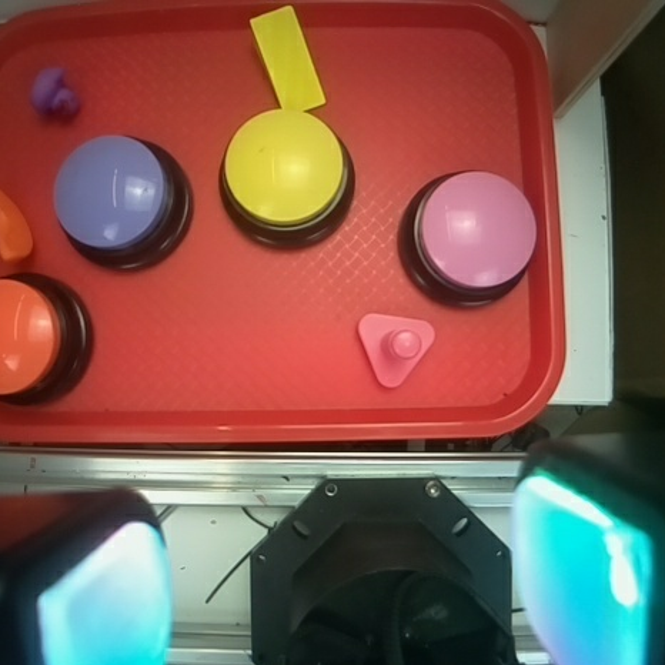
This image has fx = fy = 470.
- width across the purple button: 7 cm
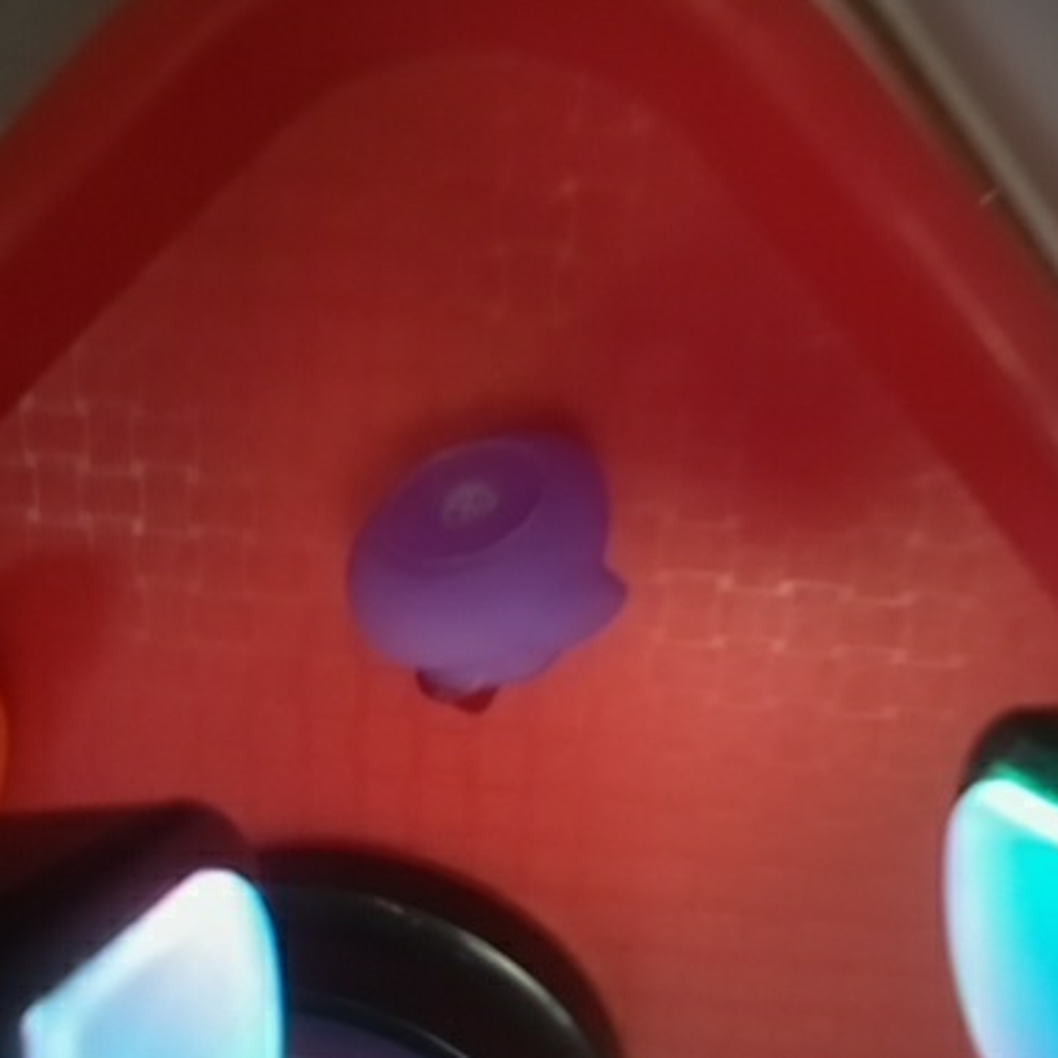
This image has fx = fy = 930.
- width across the toy: 3 cm
